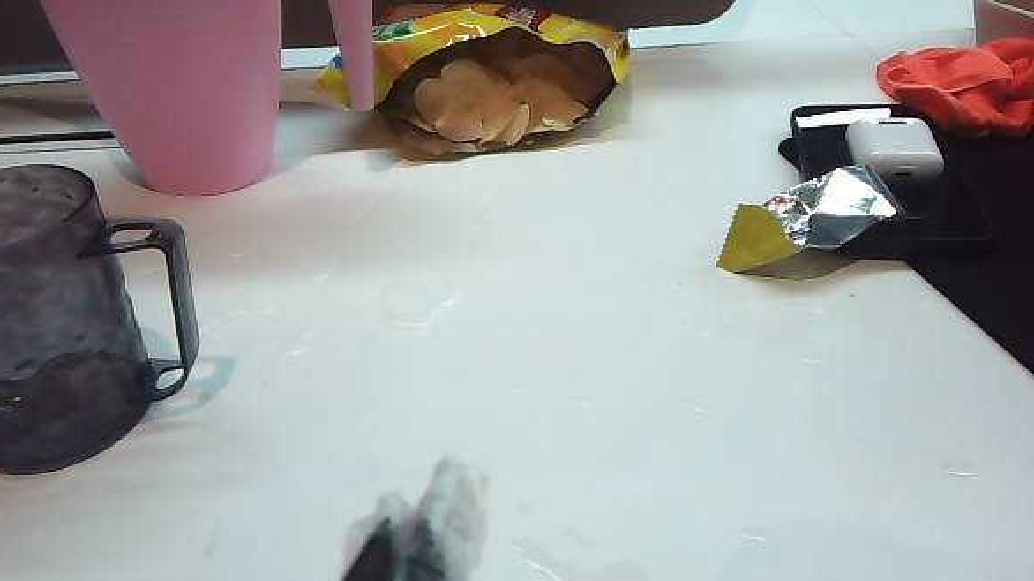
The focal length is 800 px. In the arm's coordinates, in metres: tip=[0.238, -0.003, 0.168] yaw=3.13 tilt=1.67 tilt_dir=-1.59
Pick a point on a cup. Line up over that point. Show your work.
Cup: pixel (23, 332)
Spot straight below the gripper: below the image
Gap right in the image ≈ -0.162 m
Gap up in the image ≈ 0.168 m
Image right, in the arm's axes = (cos(yaw), sin(yaw)) = (cos(3.13), sin(3.13)) = (-1.000, 0.012)
Image up, in the arm's axes = (-sin(yaw), cos(yaw)) = (-0.012, -1.000)
Move = gap right * image right + gap up * image up = -0.162 * (-1.000, 0.012) + 0.168 * (-0.012, -1.000) = (0.160, -0.170) m
Target = tip + move = (0.238, -0.003) + (0.160, -0.170) = (0.398, -0.173) m
Length of the move = sqrt(0.160^2 + (-0.170)^2) = 0.233 m
Lined up before moving (within 0.02 m)? 0.233 >= 0.02, so no
